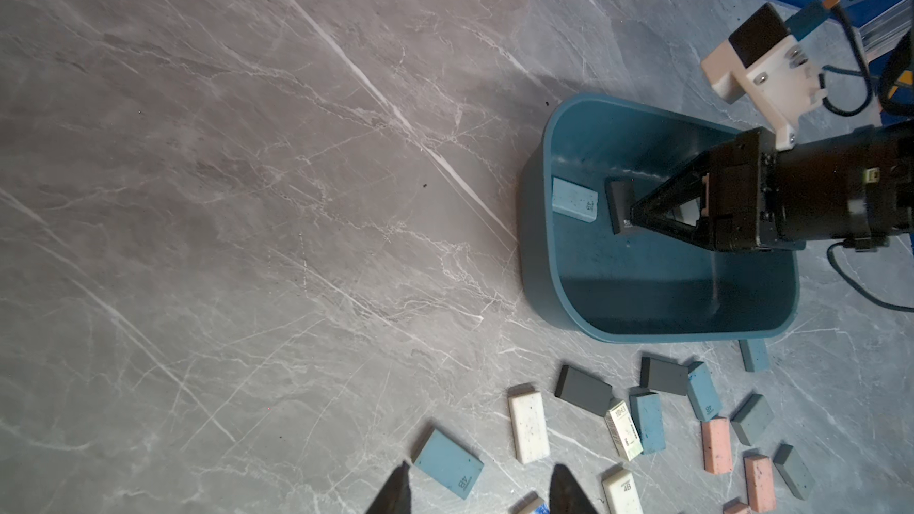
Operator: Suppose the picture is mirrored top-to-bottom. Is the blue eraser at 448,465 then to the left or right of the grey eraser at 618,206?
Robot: left
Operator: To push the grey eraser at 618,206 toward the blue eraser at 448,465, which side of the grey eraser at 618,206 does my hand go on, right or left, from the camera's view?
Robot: right
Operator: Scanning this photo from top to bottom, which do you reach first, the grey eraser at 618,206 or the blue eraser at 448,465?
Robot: the grey eraser
